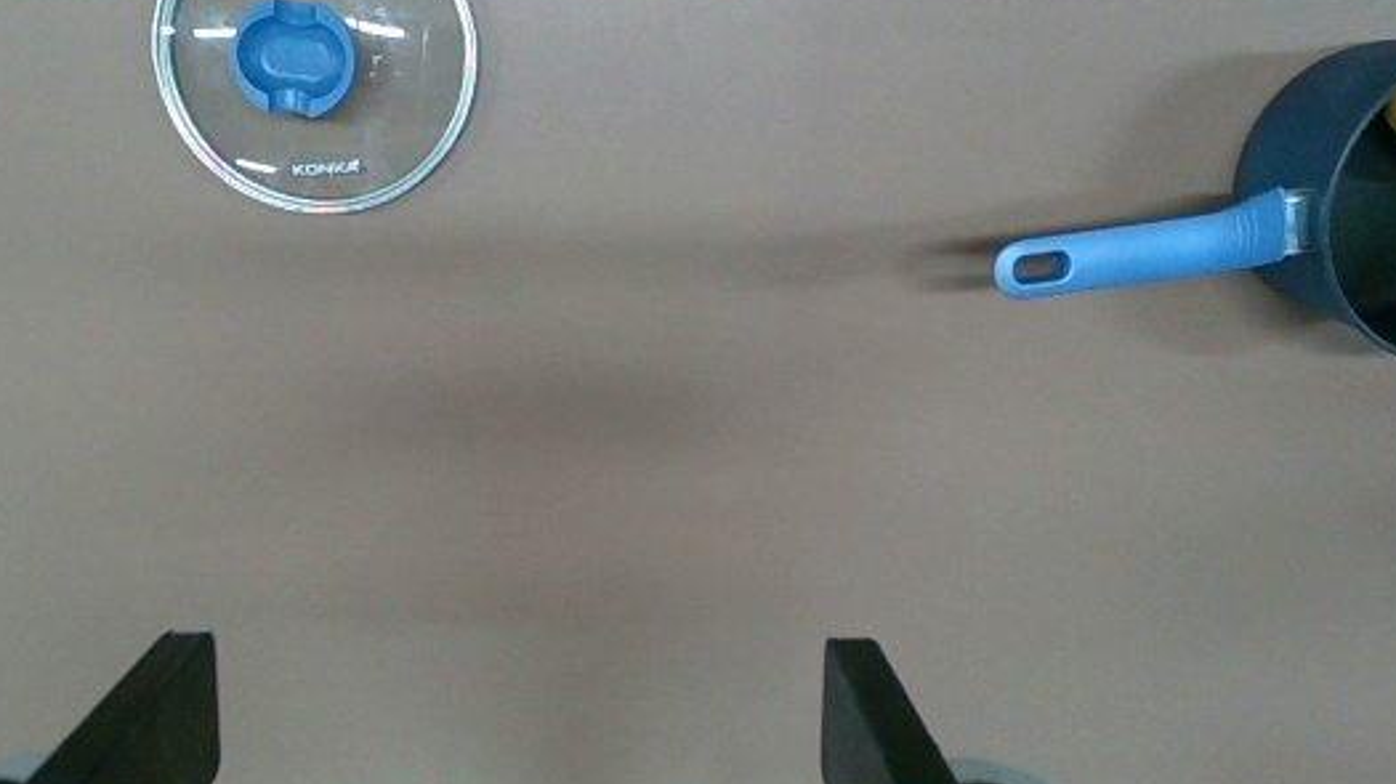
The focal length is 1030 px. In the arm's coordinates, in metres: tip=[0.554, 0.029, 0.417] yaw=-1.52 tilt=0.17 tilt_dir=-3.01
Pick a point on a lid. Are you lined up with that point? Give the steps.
Lid: at (312, 30)
Going straight down, the gripper lands at: (561, 185)
Offset right in the image ≈ -0.122 m
Offset up in the image ≈ 0.089 m
Image right, in the arm's axes = (cos(yaw), sin(yaw)) = (cos(-1.52), sin(-1.52)) = (0.051, -0.999)
Image up, in the arm's axes = (-sin(yaw), cos(yaw)) = (0.999, 0.051)
Move = offset right × image right + offset up × image up = -0.122 × (0.051, -0.999) + 0.089 × (0.999, 0.051) = (0.083, 0.126) m
Target = tip + move = (0.554, 0.029) + (0.083, 0.126) = (0.637, 0.155) m
Length of the move = √(0.083² + 0.126²) = 0.151 m
Lined up (within 0.02 m)? 0.151 ≥ 0.02, so no
